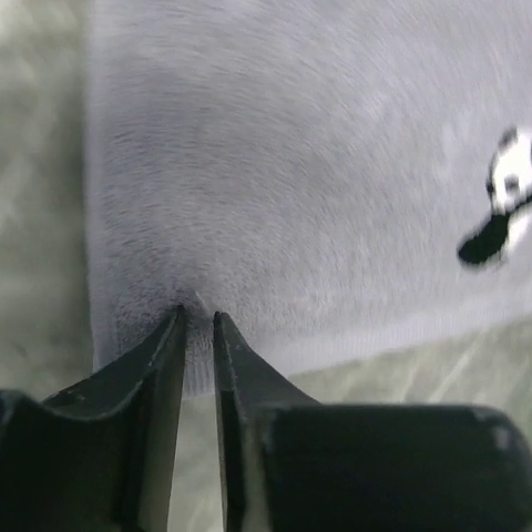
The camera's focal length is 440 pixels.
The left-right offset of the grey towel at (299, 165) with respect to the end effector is 3.5 cm right.
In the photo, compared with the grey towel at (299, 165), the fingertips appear lower.
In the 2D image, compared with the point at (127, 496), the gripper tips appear higher.
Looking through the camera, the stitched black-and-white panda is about 21.0 cm away.
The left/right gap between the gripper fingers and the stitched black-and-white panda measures 15.1 cm right.
